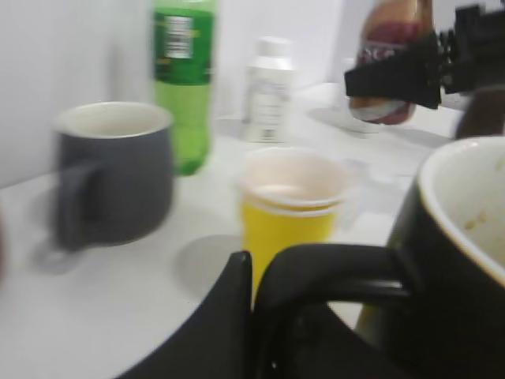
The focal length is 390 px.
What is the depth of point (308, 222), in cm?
21.2
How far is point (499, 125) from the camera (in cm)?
48.2
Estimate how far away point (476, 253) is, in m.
0.062
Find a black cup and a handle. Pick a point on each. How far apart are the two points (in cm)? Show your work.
Black cup: at (114, 158), depth ≈ 26.0 cm
Handle: at (74, 178), depth ≈ 24.1 cm
Difference across the image ≈ 2.2 cm
Depth difference = 26.0 - 24.1 = 1.9 cm
Straight-line distance = sqrt(difference across the image^2 + depth difference^2) = sqrt(2.2^2 + 1.9^2) = 2.9 cm
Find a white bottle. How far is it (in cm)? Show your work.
Location: (271, 71)
Edges: (265, 141), (273, 38)
Span in the image = sqrt((273 - 265)^2 + (141 - 38)^2) = 103 px
Physical span ≈ 12.2 cm
Distance = focal length * physical span / span in the image = 390 * 12.2 / 103 = 46.2 cm
